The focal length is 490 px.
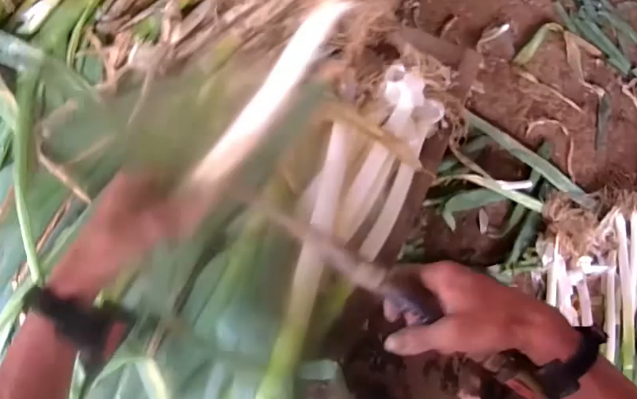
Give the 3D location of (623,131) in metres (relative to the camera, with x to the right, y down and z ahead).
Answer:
(0.762, -0.161, 1.030)

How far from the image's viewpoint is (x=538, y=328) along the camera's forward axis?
33.3 centimetres

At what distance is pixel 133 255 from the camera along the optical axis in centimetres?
37.2

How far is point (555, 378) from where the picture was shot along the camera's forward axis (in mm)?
347

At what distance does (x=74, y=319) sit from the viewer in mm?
347

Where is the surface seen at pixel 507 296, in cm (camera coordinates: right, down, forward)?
(14.7, 7.5, 35.2)

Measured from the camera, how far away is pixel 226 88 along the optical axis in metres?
0.548

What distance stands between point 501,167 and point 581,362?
0.684m

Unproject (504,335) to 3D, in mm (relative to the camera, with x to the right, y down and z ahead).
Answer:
(139, 101, 334)

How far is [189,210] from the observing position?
1.300 ft

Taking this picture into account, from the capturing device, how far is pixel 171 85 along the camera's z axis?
23.57 inches

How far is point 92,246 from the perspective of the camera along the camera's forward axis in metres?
0.351

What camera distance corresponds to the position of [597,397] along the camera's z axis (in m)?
0.317
